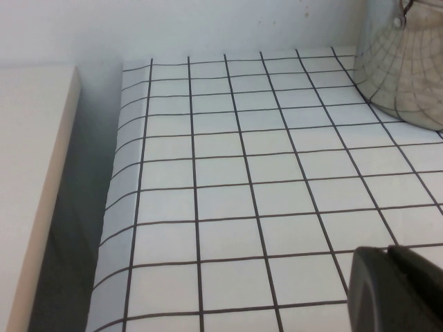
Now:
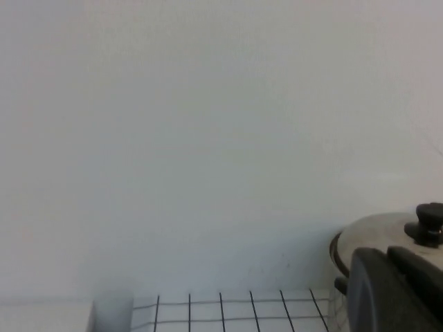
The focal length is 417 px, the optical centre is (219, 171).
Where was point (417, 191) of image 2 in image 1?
out of view
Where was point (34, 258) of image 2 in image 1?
out of view
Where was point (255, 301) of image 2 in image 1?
[266, 59]
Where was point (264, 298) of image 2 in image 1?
[276, 57]
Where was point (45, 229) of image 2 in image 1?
out of view
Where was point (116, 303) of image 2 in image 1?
[103, 67]
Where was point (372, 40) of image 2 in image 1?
out of view
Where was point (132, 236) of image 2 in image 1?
out of view
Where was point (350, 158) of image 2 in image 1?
out of view
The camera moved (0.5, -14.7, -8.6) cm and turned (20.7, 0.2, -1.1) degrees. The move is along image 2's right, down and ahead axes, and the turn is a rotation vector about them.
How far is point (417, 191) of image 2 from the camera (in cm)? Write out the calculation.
Match in image 1: out of view, so can't triangulate
Estimated depth ≈ 64.7 cm
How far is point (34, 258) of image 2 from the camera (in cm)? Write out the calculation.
Match in image 1: out of view, so can't triangulate
Estimated depth ≈ 64.8 cm
